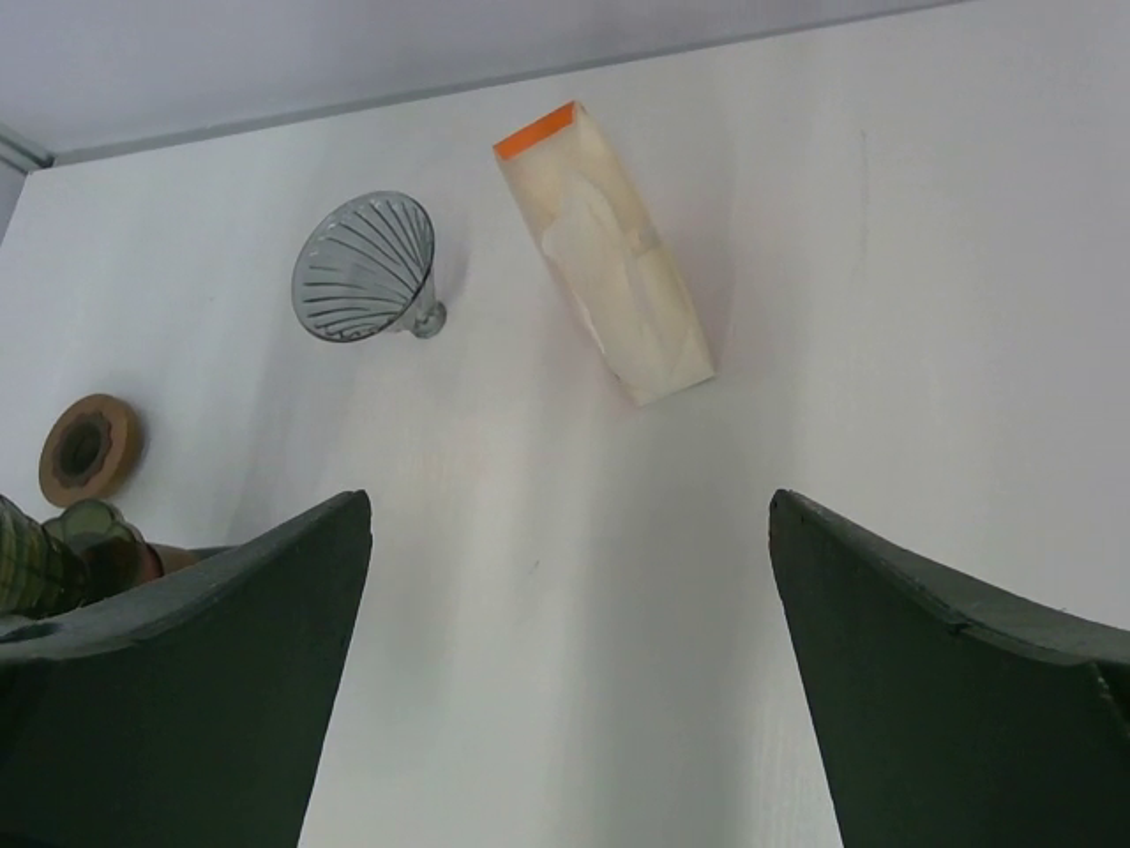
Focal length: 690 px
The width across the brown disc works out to 102 mm.
